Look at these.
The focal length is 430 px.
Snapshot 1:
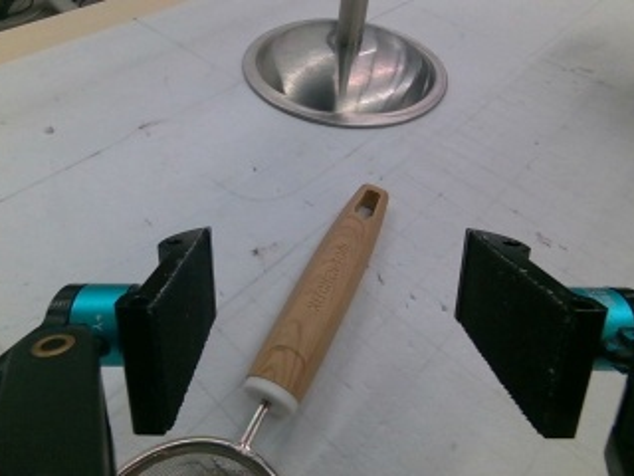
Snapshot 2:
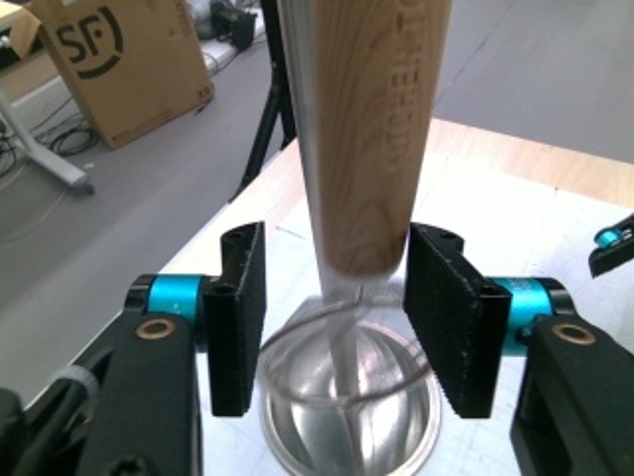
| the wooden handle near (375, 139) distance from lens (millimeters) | 87 |
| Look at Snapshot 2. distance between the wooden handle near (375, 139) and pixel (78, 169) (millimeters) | 1656 |
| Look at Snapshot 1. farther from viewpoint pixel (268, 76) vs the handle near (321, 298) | pixel (268, 76) |
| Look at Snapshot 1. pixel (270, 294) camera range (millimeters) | 190 |
